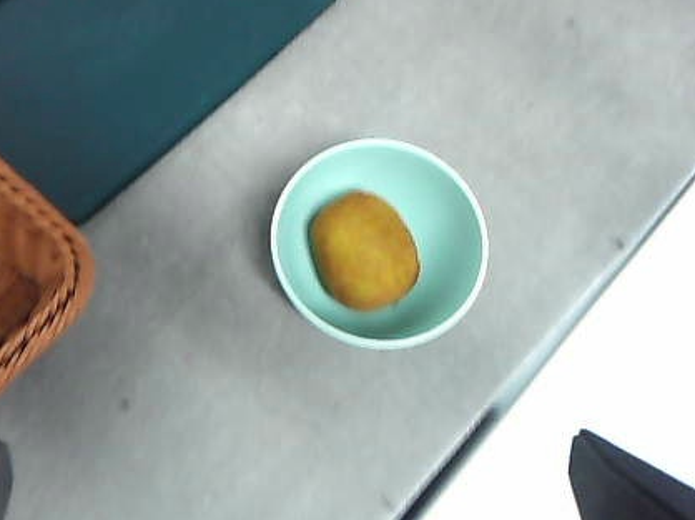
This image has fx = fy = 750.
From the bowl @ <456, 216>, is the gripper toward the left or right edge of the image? left
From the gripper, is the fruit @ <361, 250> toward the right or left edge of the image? right
